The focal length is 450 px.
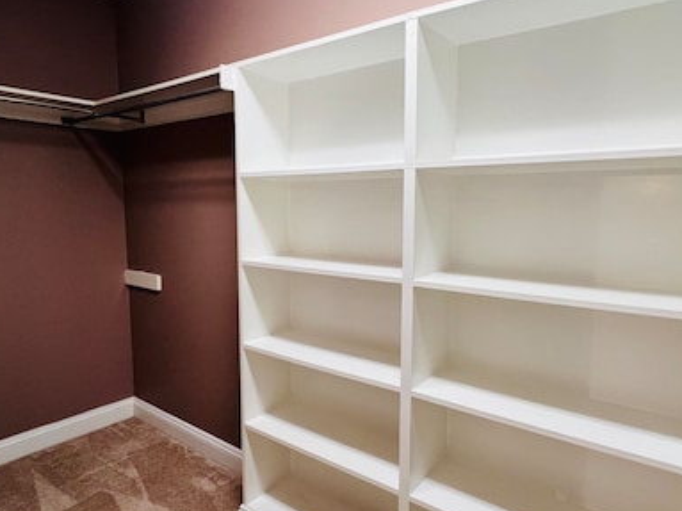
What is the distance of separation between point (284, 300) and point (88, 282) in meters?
1.48

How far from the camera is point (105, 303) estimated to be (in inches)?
112

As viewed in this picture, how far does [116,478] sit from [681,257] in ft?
8.48

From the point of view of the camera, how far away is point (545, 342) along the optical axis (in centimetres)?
140

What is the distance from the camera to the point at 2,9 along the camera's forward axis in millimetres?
2313

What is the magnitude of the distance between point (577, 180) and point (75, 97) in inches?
105

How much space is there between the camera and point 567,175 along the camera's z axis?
132 cm

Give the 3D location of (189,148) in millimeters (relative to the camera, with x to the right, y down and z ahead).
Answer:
(-820, -581, 2437)

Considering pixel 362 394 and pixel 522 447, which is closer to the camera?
pixel 522 447

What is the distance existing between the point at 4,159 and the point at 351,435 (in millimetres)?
2273

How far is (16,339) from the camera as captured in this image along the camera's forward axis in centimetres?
249

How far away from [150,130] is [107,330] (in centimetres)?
127

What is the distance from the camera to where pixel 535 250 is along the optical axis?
54.9 inches

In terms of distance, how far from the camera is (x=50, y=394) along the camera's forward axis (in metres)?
2.62

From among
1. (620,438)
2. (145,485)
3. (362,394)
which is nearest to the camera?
(620,438)

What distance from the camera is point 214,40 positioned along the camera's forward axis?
7.30 feet

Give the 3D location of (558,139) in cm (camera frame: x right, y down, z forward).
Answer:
(65, -35, 133)

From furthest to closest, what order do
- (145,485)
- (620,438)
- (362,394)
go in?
(145,485), (362,394), (620,438)

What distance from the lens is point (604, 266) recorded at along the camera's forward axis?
128cm

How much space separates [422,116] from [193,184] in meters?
1.53

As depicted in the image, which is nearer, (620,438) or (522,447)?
(620,438)

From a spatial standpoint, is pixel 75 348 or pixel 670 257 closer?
pixel 670 257

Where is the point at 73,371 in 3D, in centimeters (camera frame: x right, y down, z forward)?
(-161, 70, 271)
